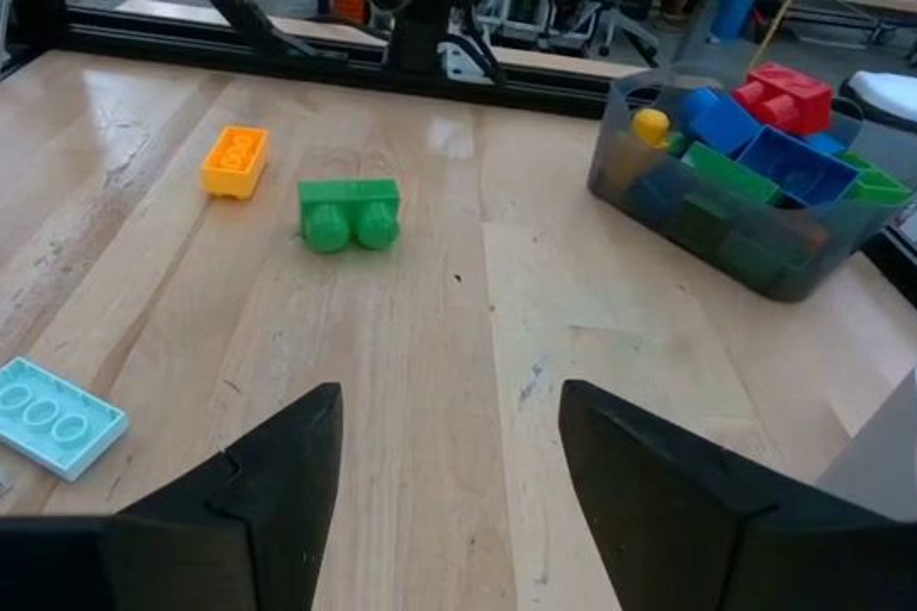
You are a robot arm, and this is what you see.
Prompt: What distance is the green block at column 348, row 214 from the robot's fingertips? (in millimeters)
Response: ~251 millimetres

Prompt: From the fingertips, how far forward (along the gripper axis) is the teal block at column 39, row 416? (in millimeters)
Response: ~107 millimetres

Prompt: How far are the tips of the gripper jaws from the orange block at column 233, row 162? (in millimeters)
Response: ~320 millimetres

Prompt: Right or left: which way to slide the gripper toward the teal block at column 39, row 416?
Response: left

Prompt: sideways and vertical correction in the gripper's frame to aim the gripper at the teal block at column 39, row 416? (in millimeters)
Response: left 164 millimetres and down 70 millimetres

